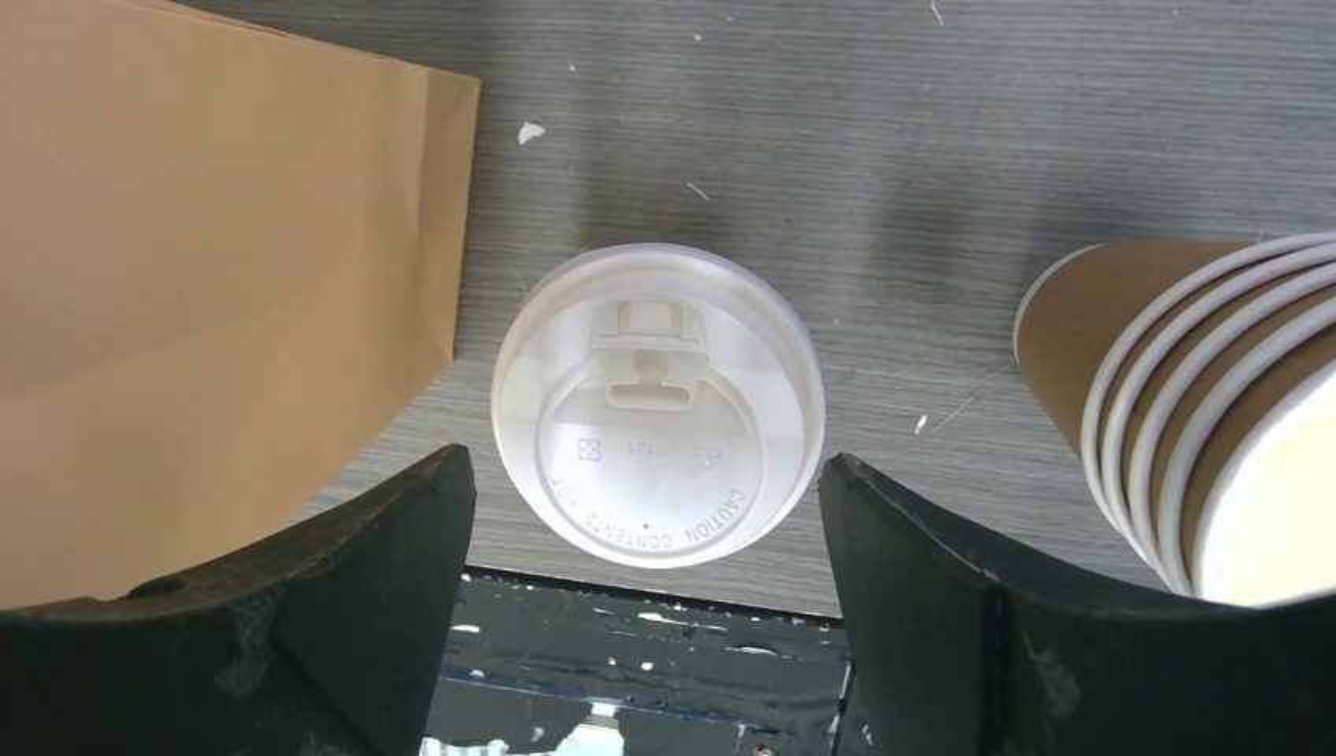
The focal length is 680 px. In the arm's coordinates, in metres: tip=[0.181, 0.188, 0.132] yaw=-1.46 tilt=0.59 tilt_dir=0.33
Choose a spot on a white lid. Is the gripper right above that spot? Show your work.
White lid: at (657, 427)
Spot straight below the gripper: (660, 431)
Gap right in the image ~ -0.001 m
Gap up in the image ~ 0.001 m
Image right, in the arm's axes = (cos(yaw), sin(yaw)) = (cos(-1.46), sin(-1.46)) = (0.111, -0.994)
Image up, in the arm's axes = (-sin(yaw), cos(yaw)) = (0.994, 0.111)
Move = gap right * image right + gap up * image up = -0.001 * (0.111, -0.994) + 0.001 * (0.994, 0.111) = (0.001, 0.001) m
New position = tip + move = (0.181, 0.188) + (0.001, 0.001) = (0.182, 0.189) m
Distance to move = sqrt(0.001**2 + 0.001**2) = 0.001 m
Lined up (within 0.02 m)? 0.001 < 0.02, so yes
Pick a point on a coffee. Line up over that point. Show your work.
Coffee: at (1212, 411)
Spot straight below the gripper: (660, 431)
Gap right in the image ~ 0.106 m
Gap up in the image ~ 0.020 m
Image right, in the arm's axes = (cos(yaw), sin(yaw)) = (cos(-1.46), sin(-1.46)) = (0.111, -0.994)
Image up, in the arm's axes = (-sin(yaw), cos(yaw)) = (0.994, 0.111)
Move = gap right * image right + gap up * image up = 0.106 * (0.111, -0.994) + 0.020 * (0.994, 0.111) = (0.032, -0.103) m
New position = tip + move = (0.181, 0.188) + (0.032, -0.103) = (0.213, 0.085) m
Distance to move = sqrt(0.032**2 + (-0.103)**2) = 0.108 m
Already lined up (within 0.02 m)? 0.108 >= 0.02, so no
